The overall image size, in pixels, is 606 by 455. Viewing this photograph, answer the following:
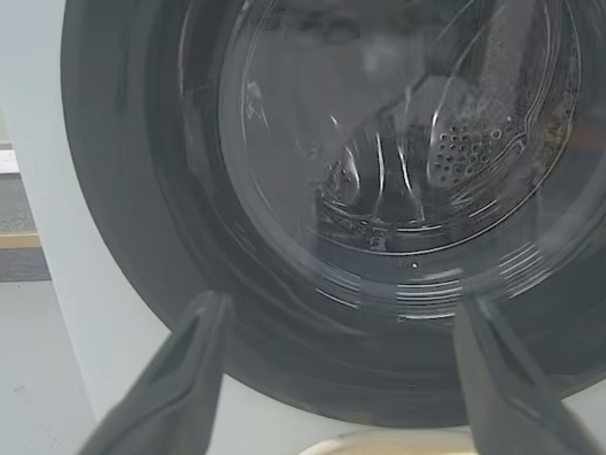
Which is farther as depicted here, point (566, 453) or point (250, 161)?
point (250, 161)

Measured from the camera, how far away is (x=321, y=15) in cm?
39.5

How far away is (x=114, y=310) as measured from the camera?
0.483m

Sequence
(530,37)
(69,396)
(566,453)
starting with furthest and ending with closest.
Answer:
(69,396), (530,37), (566,453)

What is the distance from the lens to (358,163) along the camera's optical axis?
0.451m

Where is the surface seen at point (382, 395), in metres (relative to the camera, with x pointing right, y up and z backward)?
(0.065, -0.140, -0.460)

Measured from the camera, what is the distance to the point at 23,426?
0.872 meters

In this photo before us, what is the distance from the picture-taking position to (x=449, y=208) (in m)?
0.459

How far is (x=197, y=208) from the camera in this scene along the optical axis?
428 mm

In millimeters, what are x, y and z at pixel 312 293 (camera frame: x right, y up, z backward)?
(8, -55, -464)

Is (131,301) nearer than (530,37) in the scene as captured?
No

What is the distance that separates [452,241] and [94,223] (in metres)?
0.278

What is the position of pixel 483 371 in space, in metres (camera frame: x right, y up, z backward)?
(0.027, -0.022, -0.082)

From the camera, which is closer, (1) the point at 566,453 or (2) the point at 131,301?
(1) the point at 566,453

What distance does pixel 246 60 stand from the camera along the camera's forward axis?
404mm

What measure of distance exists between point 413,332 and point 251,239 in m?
0.151

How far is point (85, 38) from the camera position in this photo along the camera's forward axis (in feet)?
1.174

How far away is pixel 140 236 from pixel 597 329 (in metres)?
0.355

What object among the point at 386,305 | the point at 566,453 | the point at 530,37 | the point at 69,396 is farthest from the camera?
the point at 69,396

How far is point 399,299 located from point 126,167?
9.32 inches

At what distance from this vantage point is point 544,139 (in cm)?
42.3

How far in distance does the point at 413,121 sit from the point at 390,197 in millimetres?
65

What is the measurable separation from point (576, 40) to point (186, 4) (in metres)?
0.263
